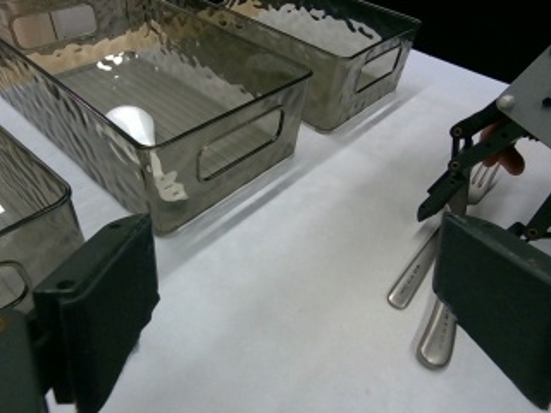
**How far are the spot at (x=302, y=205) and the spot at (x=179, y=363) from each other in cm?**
14.5 cm.

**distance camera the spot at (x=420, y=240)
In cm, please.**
27.8 cm.

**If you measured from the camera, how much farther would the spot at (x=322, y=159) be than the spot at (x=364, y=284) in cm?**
9.0 cm.

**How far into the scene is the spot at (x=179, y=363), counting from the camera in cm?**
19.5 cm.

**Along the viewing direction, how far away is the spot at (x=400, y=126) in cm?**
38.7 cm.

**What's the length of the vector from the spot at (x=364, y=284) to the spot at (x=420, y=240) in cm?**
6.6 cm.

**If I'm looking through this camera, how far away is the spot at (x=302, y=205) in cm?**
28.9 cm.

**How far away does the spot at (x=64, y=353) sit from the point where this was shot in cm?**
6.3 cm.

